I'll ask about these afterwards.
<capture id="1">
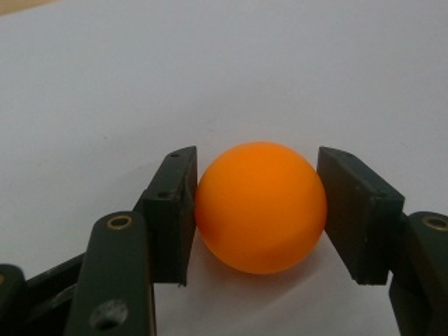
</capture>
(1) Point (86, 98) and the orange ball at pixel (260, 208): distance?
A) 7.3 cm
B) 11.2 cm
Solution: B
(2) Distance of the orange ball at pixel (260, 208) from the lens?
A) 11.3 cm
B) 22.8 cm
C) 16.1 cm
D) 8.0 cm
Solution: D
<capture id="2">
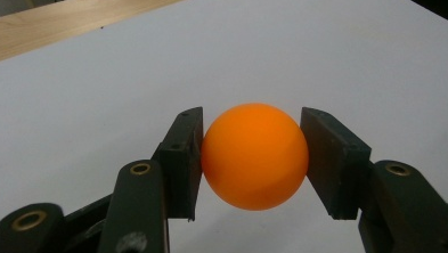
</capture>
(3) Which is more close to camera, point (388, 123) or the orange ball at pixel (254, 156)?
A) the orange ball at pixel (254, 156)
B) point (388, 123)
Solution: A
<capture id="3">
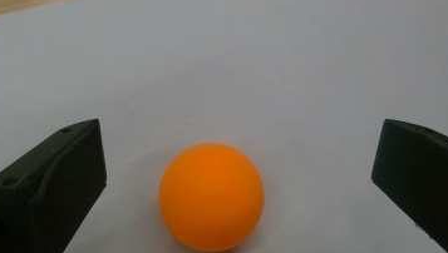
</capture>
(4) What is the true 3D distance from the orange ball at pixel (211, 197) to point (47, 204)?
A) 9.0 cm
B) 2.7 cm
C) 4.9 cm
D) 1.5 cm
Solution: C
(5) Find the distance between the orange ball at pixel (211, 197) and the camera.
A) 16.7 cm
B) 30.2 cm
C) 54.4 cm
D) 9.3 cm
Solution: D
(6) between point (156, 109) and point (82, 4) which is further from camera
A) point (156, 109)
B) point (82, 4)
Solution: B
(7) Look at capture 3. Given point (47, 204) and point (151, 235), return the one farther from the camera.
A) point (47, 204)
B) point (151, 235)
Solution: B
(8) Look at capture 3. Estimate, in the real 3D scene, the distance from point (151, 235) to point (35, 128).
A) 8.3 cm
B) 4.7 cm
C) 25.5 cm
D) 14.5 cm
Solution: A
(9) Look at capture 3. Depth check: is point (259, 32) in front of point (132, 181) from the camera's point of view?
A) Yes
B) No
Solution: B
